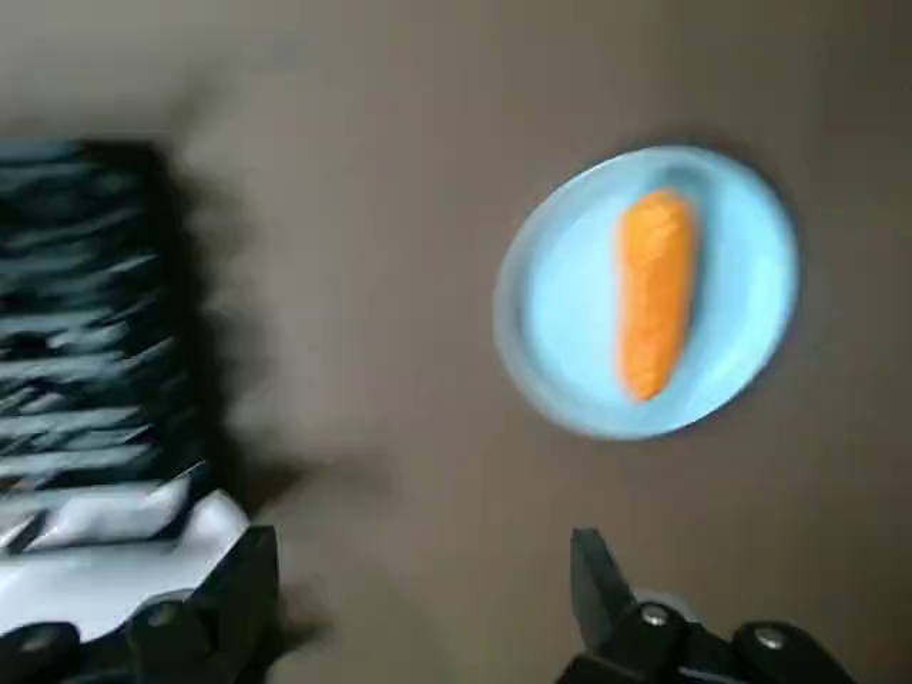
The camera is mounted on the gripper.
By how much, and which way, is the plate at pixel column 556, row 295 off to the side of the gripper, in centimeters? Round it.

About 7 centimeters right.

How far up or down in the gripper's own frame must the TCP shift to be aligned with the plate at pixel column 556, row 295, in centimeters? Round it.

You'd move 6 centimeters up.

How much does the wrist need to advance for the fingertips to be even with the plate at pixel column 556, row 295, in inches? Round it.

8 inches in the pointing direction.

